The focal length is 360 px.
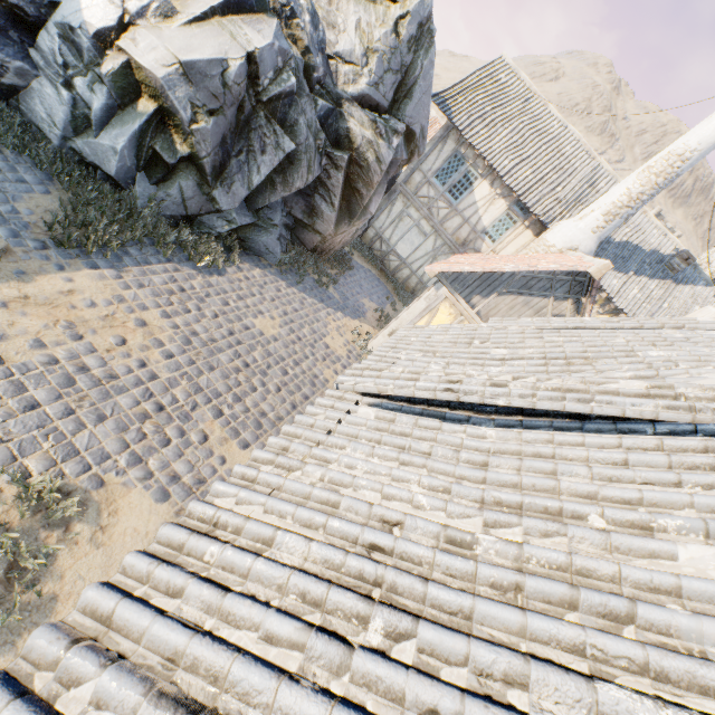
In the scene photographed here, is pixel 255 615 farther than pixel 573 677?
Yes

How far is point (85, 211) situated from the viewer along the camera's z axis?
648 cm

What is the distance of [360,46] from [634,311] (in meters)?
12.3

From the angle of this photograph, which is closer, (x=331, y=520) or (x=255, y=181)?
(x=331, y=520)

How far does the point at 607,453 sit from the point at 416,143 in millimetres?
11888

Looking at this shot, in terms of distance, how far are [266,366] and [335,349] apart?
8.59 feet

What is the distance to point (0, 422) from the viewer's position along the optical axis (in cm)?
406

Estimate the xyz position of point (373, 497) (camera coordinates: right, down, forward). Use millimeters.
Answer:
(98, 851, 2170)

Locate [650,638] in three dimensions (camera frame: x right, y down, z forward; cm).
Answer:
(112, 107, 136)

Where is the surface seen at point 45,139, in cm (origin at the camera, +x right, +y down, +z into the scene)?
(-602, -421, 689)

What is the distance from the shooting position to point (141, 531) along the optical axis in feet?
14.3

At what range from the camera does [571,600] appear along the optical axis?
1.50 meters

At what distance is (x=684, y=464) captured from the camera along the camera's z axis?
215cm

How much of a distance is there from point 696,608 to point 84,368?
20.9 ft

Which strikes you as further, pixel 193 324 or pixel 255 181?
pixel 255 181

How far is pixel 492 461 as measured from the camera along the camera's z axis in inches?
97.0

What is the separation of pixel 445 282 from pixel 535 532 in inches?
316

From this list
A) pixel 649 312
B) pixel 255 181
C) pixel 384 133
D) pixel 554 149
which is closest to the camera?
pixel 255 181

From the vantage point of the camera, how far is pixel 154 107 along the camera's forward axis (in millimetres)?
7254

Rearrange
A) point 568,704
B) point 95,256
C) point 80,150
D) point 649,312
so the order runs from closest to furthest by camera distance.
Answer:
point 568,704 < point 95,256 < point 80,150 < point 649,312

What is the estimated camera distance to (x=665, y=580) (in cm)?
152

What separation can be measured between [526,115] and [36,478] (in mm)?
18098

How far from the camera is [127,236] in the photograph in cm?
684
